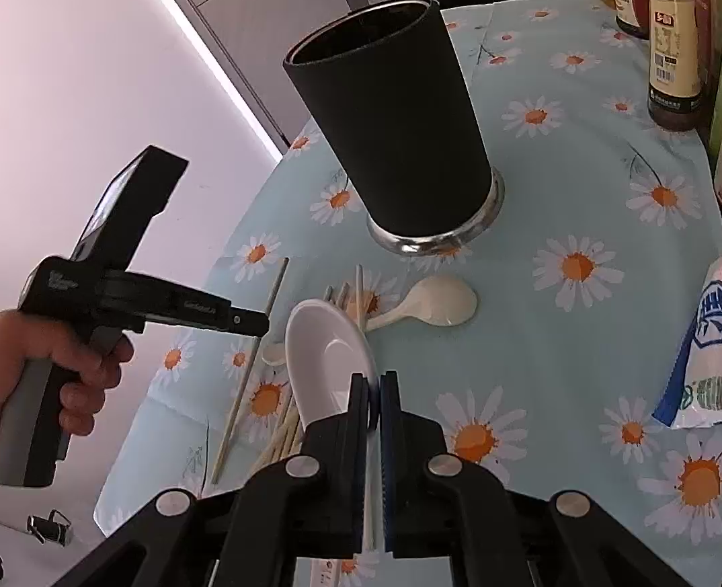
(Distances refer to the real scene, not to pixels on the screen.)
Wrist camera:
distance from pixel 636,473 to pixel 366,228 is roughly 28 centimeters
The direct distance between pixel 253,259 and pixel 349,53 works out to 25 centimeters.
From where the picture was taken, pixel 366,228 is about 36 centimeters away.
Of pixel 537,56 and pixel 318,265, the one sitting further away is pixel 537,56.
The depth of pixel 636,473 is 17 centimeters.
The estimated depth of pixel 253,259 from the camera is 40 centimeters.
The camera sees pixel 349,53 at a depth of 20 centimeters.
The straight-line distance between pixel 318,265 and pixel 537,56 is 37 centimeters.
